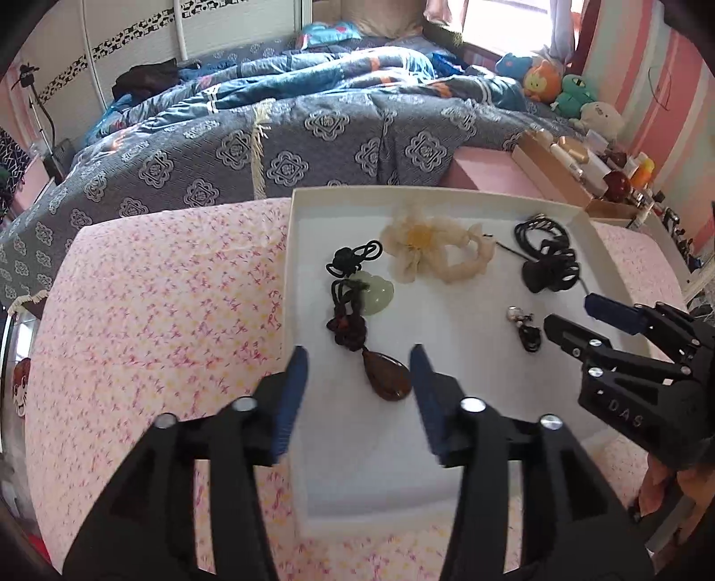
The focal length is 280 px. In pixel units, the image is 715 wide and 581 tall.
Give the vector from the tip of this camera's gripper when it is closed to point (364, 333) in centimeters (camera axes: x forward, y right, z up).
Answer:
(4.5, 0.5, 0.4)

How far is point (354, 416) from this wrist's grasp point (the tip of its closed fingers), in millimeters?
51

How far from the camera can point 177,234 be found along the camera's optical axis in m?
0.224

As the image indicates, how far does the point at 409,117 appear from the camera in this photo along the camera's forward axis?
45.5 cm

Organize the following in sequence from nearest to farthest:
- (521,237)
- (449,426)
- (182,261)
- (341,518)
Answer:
(449,426)
(341,518)
(182,261)
(521,237)

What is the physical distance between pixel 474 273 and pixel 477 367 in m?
0.077

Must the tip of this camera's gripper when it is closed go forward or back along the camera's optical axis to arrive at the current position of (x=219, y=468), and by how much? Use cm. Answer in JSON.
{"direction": "back", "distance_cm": 8.1}

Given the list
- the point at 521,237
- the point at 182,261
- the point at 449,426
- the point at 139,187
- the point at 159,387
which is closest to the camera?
the point at 449,426

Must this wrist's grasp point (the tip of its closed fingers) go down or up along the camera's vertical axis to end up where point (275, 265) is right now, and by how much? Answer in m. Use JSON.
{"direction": "up", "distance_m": 0.050}

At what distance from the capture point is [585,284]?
22.2 cm

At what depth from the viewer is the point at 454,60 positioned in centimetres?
120.2

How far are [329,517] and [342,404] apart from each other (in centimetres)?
7.5

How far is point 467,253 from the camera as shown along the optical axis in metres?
0.221

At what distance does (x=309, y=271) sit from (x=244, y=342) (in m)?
0.072

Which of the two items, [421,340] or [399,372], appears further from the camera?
[421,340]

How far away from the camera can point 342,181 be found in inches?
21.40

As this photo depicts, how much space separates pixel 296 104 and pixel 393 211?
1.311 feet

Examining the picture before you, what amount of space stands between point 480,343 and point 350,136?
43.9cm

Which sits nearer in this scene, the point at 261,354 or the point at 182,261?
the point at 261,354

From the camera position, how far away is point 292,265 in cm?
18.8

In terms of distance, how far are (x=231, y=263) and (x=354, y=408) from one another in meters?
0.148

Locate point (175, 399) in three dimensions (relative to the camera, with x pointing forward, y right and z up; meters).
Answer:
(0.149, -0.125, -0.079)

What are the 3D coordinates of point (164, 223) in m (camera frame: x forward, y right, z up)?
(0.233, -0.201, 0.065)

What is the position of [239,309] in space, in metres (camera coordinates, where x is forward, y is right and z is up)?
(0.190, -0.086, -0.018)

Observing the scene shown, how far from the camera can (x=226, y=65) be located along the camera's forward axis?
1270mm

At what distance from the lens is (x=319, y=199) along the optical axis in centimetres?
21.9
